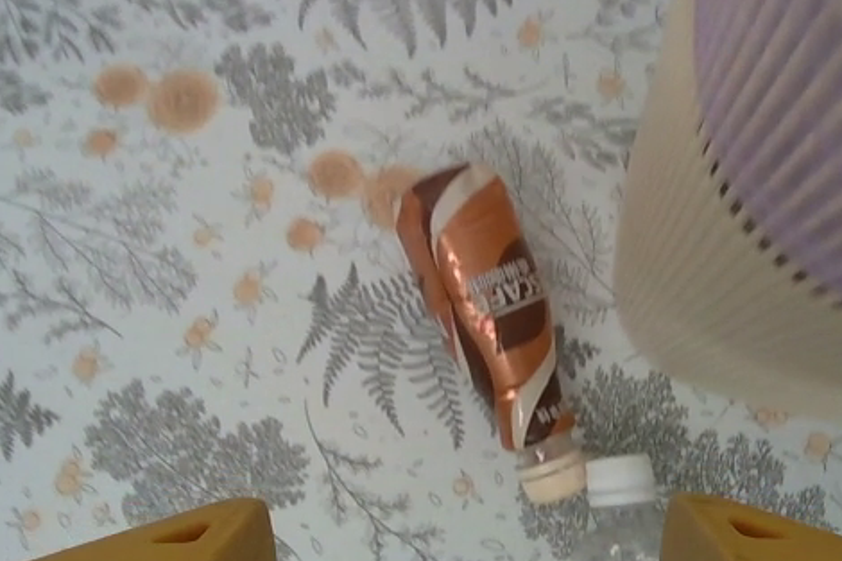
Estimate how far the bin near 821,205 sits to the left or right of the gripper tips.

Should be 3.0 inches to the right.

How far past the fingertips, in the pointing direction, is the brown-labelled bottle near 484,300?

Approx. 8.6 inches.

To have my jaws aim straight at the bin near 821,205, which way in my camera view: up or down?

Go up to aim at the bin near 821,205.

aim check on the brown-labelled bottle near 484,300, tolerance 2 inches

Nope.

